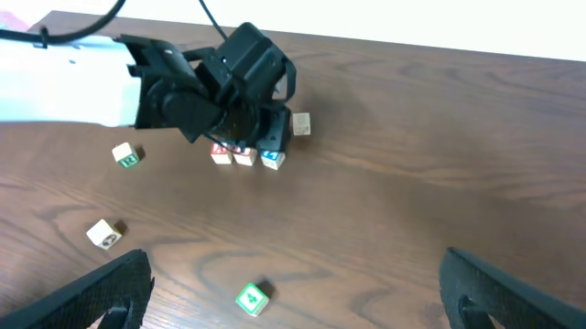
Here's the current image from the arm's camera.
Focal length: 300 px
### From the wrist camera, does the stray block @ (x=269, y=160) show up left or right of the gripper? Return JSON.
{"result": "left"}

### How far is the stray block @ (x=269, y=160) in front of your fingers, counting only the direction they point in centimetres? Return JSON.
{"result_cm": 38.7}

